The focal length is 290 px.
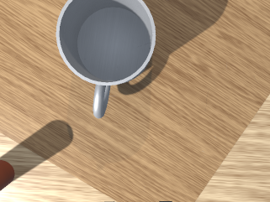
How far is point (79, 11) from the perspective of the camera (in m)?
0.299

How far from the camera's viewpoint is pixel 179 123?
0.347 metres

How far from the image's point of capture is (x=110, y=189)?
356mm

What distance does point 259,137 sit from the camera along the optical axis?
0.347 meters

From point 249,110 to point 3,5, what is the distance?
1.037 feet

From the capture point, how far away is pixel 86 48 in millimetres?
339

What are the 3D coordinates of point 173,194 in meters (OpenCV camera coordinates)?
(0.049, 0.119, 0.354)

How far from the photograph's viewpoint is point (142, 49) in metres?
0.338

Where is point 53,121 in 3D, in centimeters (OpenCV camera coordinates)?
(-9.9, 2.5, 35.1)

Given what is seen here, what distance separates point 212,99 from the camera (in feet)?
1.129

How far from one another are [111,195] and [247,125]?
0.192 m

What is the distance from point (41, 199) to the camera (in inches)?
14.17

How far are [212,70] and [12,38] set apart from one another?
0.782 feet
